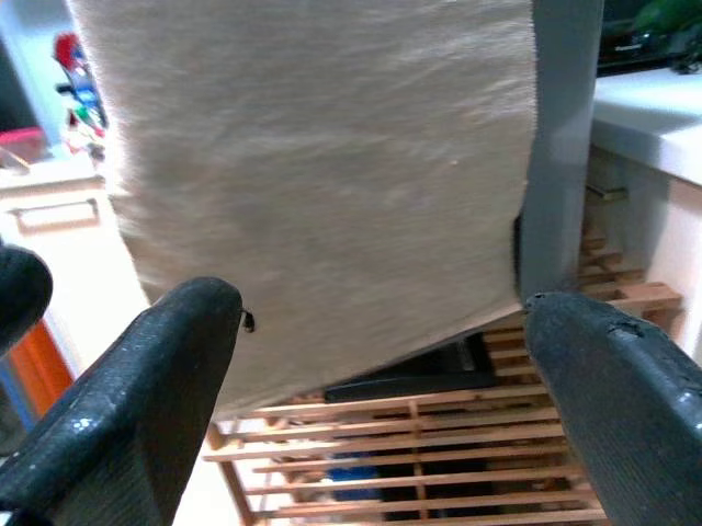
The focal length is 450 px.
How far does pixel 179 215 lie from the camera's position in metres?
0.297

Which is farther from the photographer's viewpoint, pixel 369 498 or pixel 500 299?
pixel 369 498

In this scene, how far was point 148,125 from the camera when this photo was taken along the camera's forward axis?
27.6 centimetres

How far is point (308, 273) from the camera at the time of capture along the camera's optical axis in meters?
0.331

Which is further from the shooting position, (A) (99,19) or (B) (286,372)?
(B) (286,372)

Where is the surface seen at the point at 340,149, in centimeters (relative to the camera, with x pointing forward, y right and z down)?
(29.7, -0.8, -7.4)

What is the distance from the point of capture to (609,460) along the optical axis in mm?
74

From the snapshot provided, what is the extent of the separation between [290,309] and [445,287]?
12.9 centimetres

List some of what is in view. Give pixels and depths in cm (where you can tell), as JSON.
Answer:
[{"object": "door", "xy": [565, 143]}, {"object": "beige cloth", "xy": [317, 164], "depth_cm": 29.8}]

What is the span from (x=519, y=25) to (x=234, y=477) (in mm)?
772

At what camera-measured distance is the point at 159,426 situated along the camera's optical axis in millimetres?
64

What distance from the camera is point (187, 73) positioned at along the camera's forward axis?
26.7 cm

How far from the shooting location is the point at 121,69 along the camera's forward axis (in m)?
0.266

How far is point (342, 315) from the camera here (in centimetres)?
35.4

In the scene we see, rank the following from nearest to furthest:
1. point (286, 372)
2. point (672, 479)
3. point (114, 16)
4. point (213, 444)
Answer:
point (672, 479) < point (114, 16) < point (286, 372) < point (213, 444)

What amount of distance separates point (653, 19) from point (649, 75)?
23.0 centimetres

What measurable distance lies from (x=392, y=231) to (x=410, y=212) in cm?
2.0

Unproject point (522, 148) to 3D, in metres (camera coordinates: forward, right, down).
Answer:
(0.325, 0.125, -0.082)
